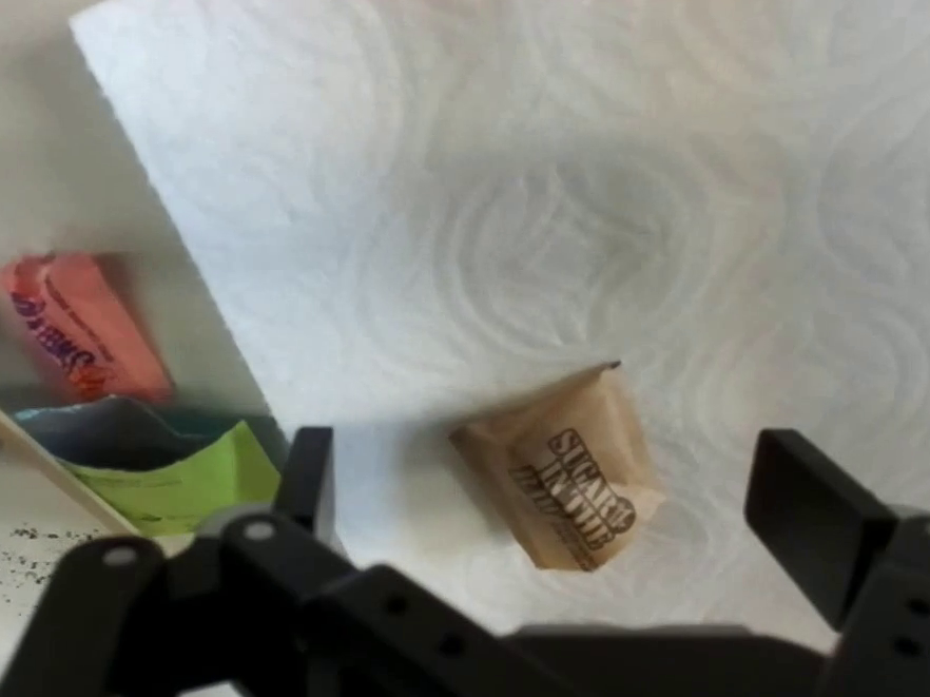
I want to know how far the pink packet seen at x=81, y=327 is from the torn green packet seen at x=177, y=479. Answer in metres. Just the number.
0.043
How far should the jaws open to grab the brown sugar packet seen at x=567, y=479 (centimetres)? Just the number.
4.3
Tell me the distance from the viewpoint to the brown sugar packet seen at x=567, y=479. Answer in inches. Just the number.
7.8
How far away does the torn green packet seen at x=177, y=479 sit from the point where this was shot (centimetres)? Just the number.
19.0
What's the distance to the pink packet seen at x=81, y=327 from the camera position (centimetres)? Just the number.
18.5
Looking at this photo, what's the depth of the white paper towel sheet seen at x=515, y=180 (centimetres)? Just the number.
16.4
